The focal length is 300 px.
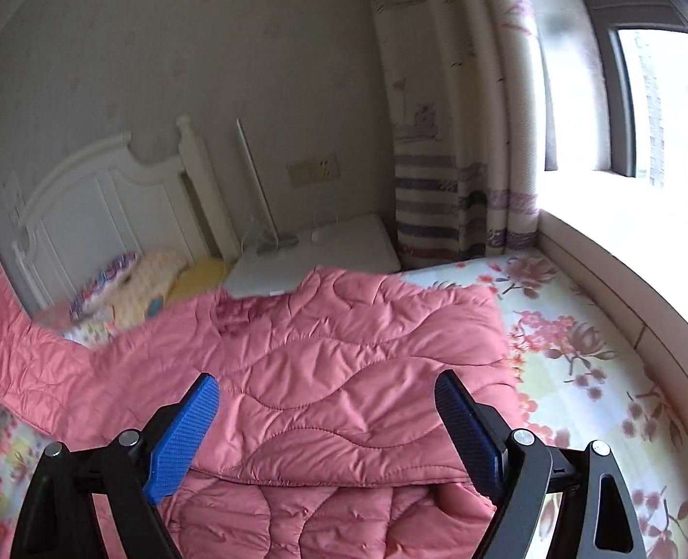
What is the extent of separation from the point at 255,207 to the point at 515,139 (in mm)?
903

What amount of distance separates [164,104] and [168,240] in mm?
540

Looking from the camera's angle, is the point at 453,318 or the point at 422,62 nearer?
the point at 453,318

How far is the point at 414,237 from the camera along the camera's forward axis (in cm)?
76.3

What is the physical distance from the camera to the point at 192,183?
3.091 feet

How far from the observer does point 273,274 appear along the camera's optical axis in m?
0.834

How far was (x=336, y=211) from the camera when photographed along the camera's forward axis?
1.054 m

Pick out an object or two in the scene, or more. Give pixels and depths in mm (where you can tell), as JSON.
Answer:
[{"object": "white nightstand", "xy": [317, 257], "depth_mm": 855}, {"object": "pink quilted jacket", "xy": [326, 365], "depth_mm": 223}, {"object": "beige ledge", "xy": [618, 277]}, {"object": "bright window", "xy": [657, 107]}, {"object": "white headboard", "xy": [98, 204], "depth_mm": 927}, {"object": "flowered bed sheet", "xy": [584, 365]}]

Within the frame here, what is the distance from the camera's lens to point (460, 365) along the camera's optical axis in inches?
7.72

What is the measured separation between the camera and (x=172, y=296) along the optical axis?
88.8 centimetres

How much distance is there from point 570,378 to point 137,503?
0.979 ft

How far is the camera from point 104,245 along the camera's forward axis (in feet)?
3.334

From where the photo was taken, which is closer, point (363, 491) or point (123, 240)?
point (363, 491)

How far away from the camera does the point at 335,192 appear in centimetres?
102.1

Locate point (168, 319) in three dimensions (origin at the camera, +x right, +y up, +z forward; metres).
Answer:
(-0.259, -0.057, 0.386)

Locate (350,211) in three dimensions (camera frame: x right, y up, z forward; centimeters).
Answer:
(2.4, 24.3, 105.6)

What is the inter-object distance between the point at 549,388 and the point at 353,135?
3.074 feet

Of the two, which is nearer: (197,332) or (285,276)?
(197,332)
